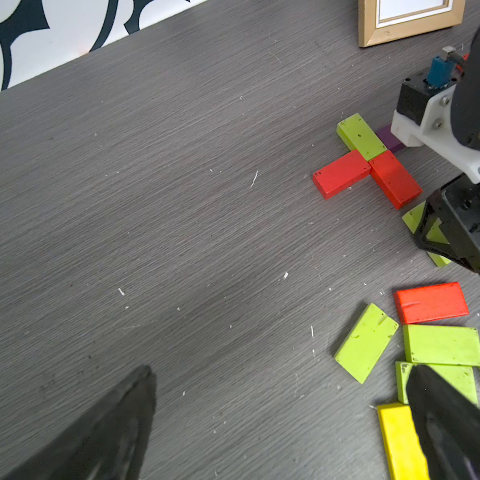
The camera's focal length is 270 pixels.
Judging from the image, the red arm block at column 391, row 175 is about 5.9 cm long.
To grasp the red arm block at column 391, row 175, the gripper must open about 3.3 cm.
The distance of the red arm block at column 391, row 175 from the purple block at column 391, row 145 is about 3.8 cm.
